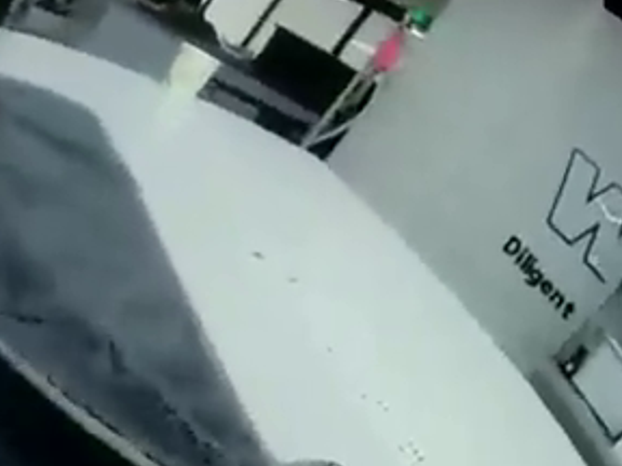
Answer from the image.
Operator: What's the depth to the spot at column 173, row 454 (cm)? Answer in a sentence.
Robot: The z-distance from the camera to the spot at column 173, row 454 is 14.5 centimeters.
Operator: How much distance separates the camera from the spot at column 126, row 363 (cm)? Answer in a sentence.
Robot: The depth of the spot at column 126, row 363 is 16.6 centimeters.
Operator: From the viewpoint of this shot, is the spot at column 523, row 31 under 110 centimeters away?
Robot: No
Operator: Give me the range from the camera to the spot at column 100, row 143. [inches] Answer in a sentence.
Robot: In camera coordinates, the spot at column 100, row 143 has a depth of 12.8 inches.
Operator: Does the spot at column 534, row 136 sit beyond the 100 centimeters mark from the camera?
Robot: Yes
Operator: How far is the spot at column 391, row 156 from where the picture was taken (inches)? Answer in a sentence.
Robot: Measured from the camera, the spot at column 391, row 156 is 106.2 inches away.
